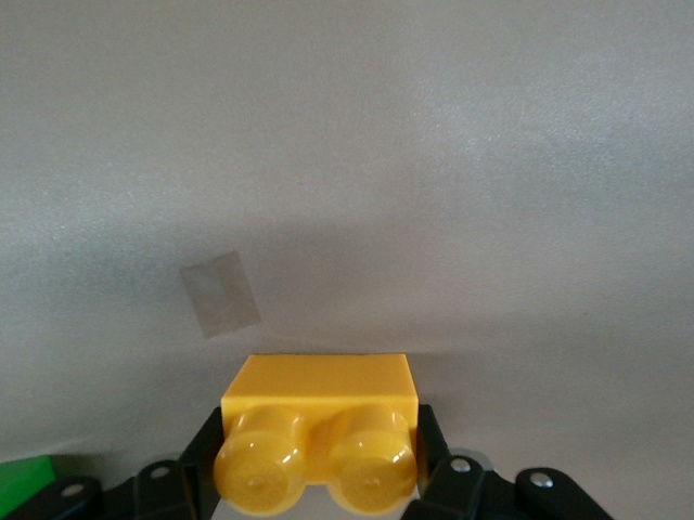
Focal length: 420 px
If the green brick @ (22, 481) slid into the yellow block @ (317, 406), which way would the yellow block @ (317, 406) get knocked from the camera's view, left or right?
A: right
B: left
A
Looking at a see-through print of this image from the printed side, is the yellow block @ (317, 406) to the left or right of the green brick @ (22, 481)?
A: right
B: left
A
